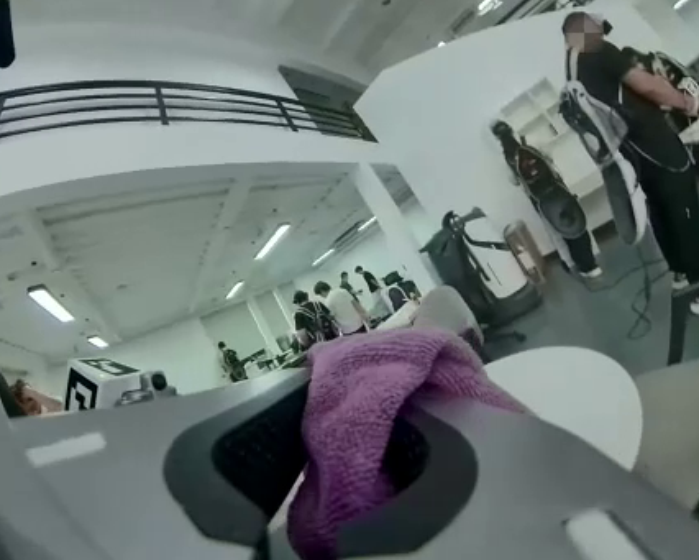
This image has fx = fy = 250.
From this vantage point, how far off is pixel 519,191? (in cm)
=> Roughly 265.4 cm
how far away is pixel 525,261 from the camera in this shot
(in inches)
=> Roughly 92.5 in
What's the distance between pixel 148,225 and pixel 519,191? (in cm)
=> Roughly 445.1 cm
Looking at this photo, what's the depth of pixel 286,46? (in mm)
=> Roughly 3354 mm
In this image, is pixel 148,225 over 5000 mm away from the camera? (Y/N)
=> N
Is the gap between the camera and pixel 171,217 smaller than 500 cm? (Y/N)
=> Y
